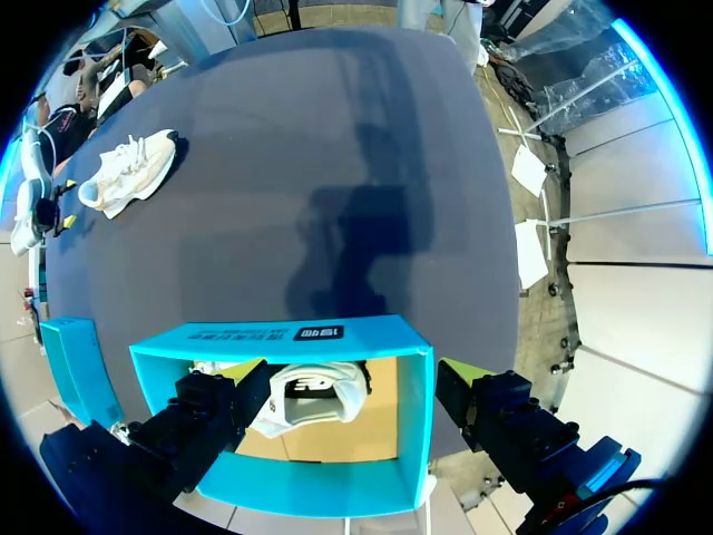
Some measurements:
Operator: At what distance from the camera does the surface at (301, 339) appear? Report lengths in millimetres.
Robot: 249 millimetres
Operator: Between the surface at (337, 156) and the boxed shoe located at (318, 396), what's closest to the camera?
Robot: The boxed shoe located at (318, 396)
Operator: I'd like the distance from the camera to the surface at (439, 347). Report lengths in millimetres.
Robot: 347 millimetres
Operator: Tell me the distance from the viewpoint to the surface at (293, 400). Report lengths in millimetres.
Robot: 284 millimetres
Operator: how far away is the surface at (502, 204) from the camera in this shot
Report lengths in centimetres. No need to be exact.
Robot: 35 centimetres
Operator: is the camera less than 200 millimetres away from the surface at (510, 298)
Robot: No
